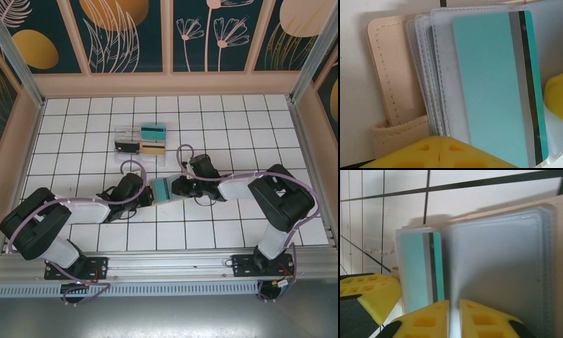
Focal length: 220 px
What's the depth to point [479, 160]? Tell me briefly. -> 74 millimeters or so.
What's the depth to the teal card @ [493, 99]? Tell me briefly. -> 106 millimeters or so.
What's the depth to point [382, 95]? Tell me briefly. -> 93 millimeters or so.
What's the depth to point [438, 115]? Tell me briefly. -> 94 millimeters or so.
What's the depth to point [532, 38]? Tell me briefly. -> 120 millimeters or so.
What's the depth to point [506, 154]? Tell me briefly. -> 112 millimeters or so.
